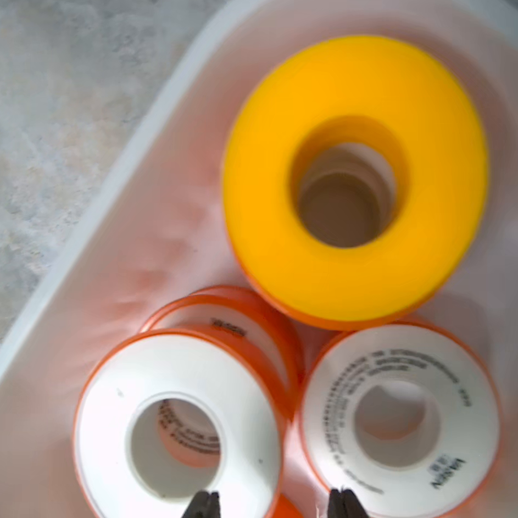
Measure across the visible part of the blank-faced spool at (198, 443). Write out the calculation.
Actual span ≈ 6.5 cm
Opposite edges: (74, 433), (280, 451)
Span in pixels = √((280 − 74)² + (451 − 433)²) = 207 px
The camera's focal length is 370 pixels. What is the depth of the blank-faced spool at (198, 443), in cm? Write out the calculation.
Depth = focal length × actual span / span in pixels = 370 × 6.5 / 207 = 11.6 cm
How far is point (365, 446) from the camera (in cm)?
13.9
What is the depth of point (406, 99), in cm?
8.5
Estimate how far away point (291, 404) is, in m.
0.132
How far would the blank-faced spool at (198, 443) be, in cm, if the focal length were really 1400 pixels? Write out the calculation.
Depth = focal length × actual span / span in pixels = 1400 × 6.5 / 207 = 44.0 cm
